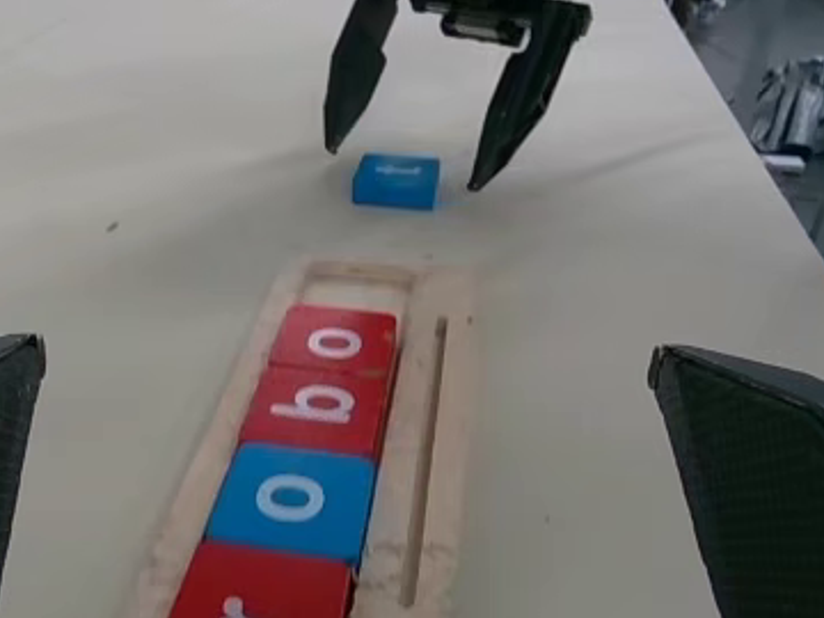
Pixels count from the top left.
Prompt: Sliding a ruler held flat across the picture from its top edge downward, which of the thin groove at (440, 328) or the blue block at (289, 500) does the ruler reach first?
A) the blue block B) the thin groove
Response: B) the thin groove

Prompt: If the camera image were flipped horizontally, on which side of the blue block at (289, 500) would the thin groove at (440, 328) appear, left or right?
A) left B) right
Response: A) left

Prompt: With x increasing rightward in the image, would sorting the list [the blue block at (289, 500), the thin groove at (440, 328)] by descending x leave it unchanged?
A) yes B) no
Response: B) no

